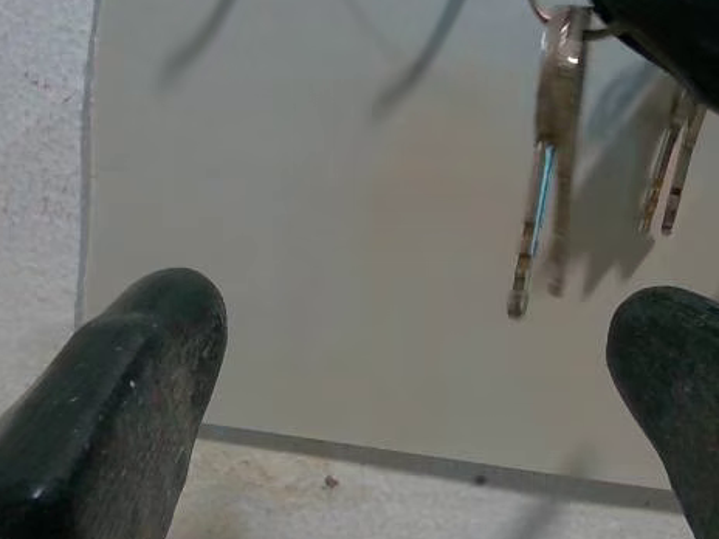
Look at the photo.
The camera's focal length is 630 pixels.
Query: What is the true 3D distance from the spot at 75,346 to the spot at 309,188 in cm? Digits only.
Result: 13.2
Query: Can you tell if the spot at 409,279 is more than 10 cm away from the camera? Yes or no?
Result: yes
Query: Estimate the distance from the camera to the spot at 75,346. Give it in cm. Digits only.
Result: 7.3
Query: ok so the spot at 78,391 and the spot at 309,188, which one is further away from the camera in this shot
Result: spot at 309,188
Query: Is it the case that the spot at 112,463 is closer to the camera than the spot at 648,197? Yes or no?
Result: yes
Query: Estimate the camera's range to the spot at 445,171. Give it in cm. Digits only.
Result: 19.5
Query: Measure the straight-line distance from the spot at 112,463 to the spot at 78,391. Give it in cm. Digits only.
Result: 0.8
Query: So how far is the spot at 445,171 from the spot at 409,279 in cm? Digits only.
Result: 3.7
